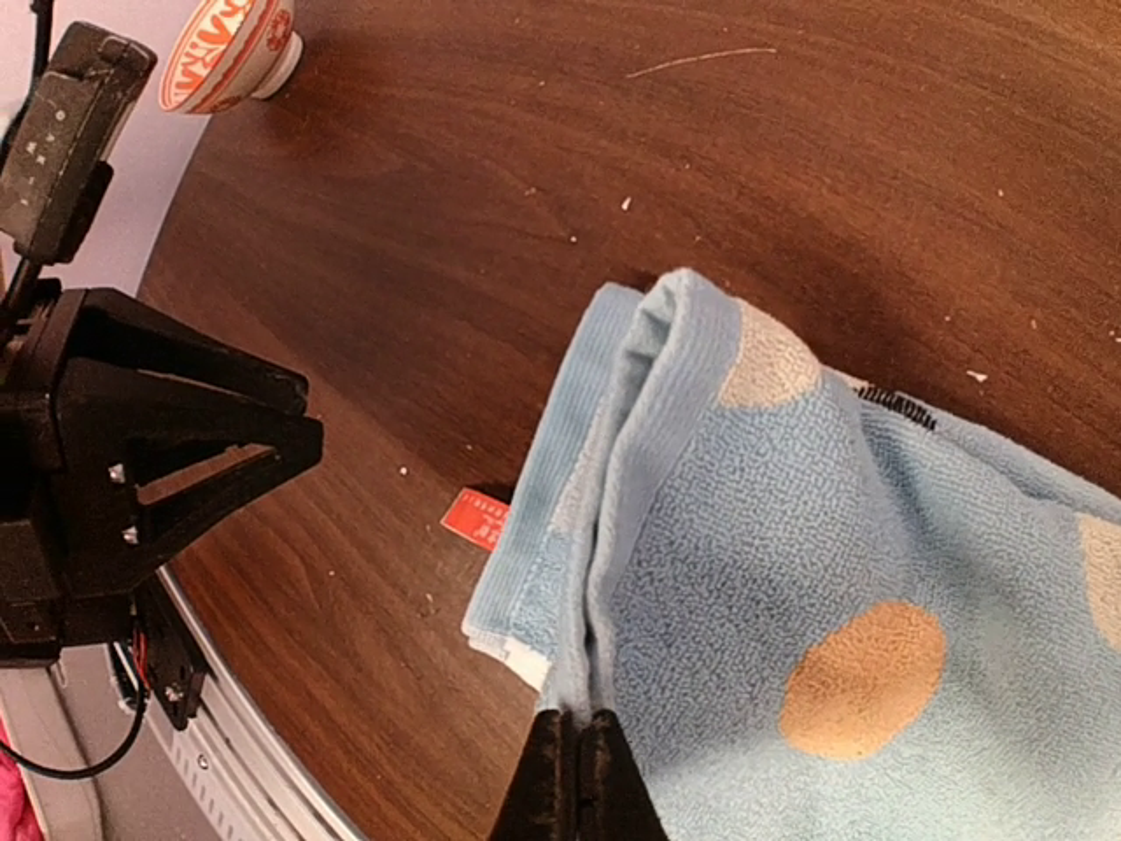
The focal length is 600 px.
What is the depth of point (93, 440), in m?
0.109
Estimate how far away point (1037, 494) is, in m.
0.117
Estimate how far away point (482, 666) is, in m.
0.196
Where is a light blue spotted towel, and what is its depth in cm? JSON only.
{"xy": [838, 605], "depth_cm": 11.7}
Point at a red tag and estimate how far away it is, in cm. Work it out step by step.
Position in the image: (477, 517)
Edge pixels: (466, 538), (485, 495)
Apparent size = √((485 − 466)² + (538 − 495)²) = 47 px
Actual size ≈ 1.6 cm
Distance = focal length × actual size ÷ apparent size = 600 × 1.6 ÷ 47 = 20.4 cm
